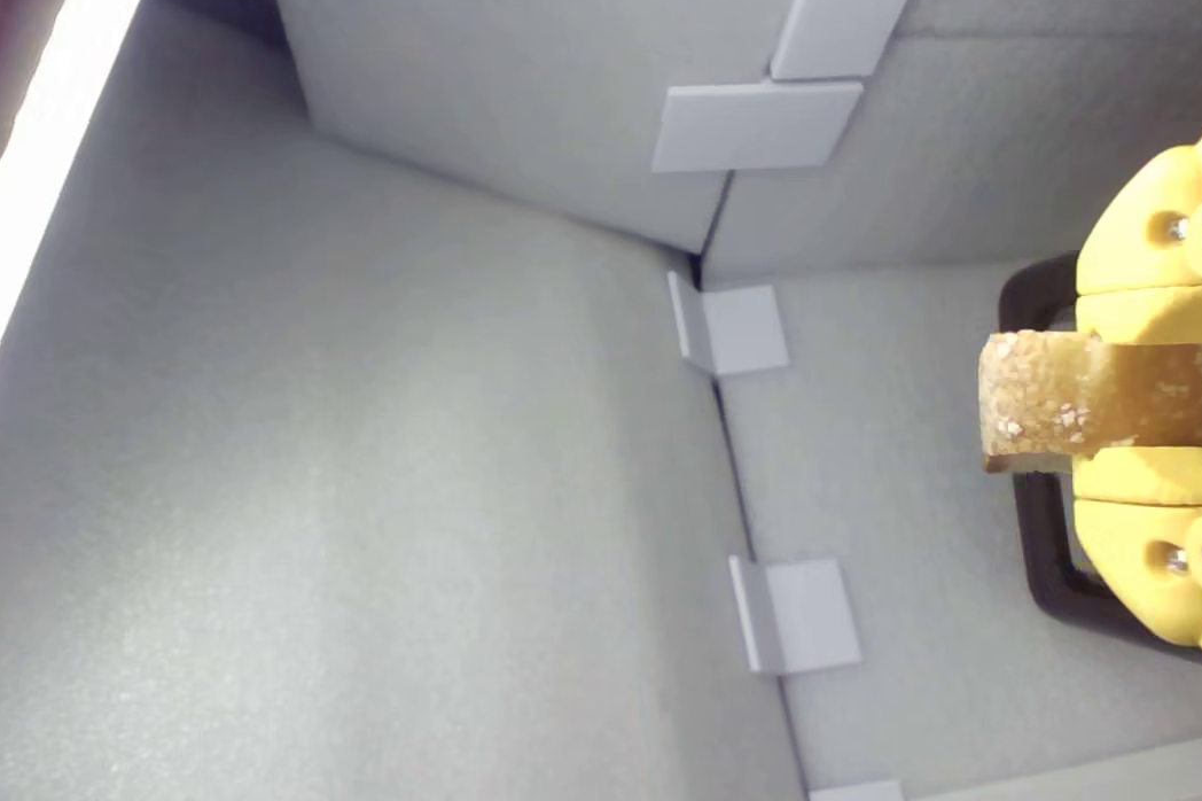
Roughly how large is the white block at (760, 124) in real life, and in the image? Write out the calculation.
True size ≈ 12.9 cm
Edges: (660, 129), (847, 121)
Size in the image = √((847 − 660)² + (129 − 121)²) = 187 px
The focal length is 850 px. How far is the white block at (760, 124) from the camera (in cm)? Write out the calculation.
Depth = focal length × true size ÷ size in the image = 850 × 12.9 ÷ 187 = 58.6 cm
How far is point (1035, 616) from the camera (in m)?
0.65
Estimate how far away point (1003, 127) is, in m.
0.62
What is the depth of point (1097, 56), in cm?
56.5
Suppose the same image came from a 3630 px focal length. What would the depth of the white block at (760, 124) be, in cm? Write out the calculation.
Depth = focal length × true size ÷ size in the image = 3630 × 12.9 ÷ 187 = 250.4 cm
